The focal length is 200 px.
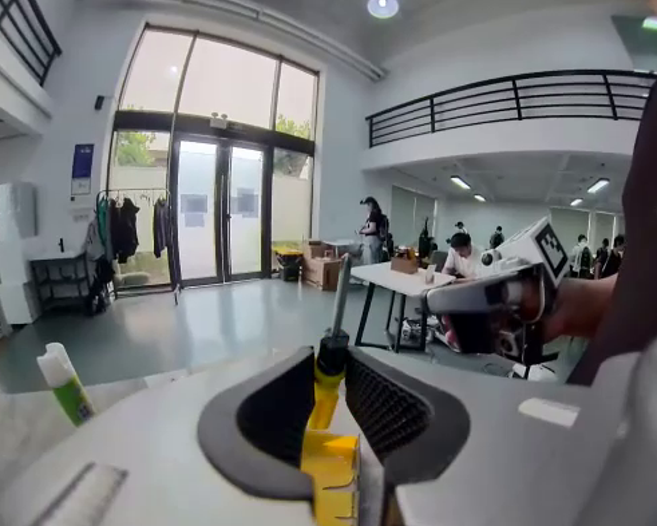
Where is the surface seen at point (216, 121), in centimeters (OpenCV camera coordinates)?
(-178.6, -221.8, 249.2)

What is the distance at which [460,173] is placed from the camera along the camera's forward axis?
3953 millimetres

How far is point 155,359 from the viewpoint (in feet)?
4.379

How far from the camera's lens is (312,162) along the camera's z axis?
3803mm

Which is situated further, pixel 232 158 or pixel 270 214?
pixel 270 214

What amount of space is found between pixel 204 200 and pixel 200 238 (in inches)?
24.58

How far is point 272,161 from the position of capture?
328.0 centimetres

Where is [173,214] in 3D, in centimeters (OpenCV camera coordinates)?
(-233.1, -69.0, 252.4)

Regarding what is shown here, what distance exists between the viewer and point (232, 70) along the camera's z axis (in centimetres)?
241.9

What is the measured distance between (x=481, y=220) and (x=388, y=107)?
4612mm

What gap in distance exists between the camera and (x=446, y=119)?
273.9 centimetres

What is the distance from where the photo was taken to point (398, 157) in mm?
3502

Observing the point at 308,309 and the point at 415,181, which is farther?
the point at 415,181

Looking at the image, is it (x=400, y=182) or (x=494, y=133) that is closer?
(x=494, y=133)

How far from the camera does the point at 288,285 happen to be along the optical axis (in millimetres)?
3474

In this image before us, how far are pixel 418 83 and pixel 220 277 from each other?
5.346 meters

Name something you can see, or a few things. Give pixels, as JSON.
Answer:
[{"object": "screwdriver", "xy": [320, 407]}]

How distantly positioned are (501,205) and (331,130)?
5573 millimetres
